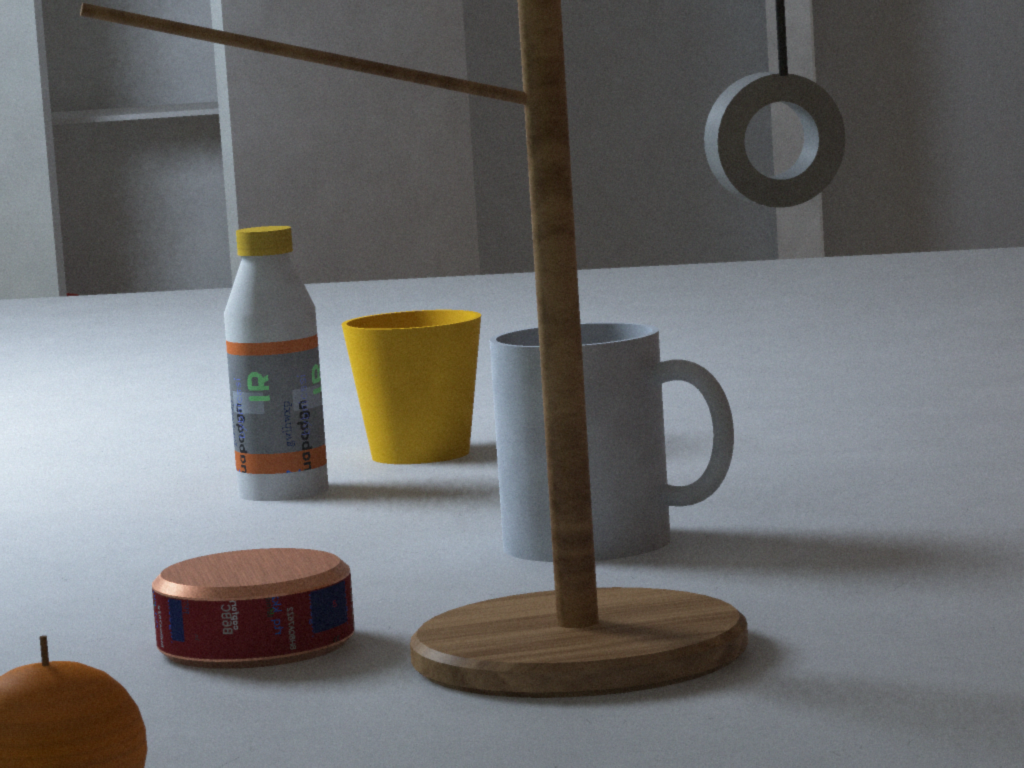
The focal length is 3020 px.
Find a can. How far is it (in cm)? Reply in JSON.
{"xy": [253, 608], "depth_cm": 125.4}
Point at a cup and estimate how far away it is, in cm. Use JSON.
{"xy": [415, 382], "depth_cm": 171.2}
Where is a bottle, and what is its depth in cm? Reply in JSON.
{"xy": [274, 373], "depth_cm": 162.9}
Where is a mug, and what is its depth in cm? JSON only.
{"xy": [612, 436], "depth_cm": 142.5}
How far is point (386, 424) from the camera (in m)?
1.724
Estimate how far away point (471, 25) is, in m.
4.046
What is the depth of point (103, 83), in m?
3.346
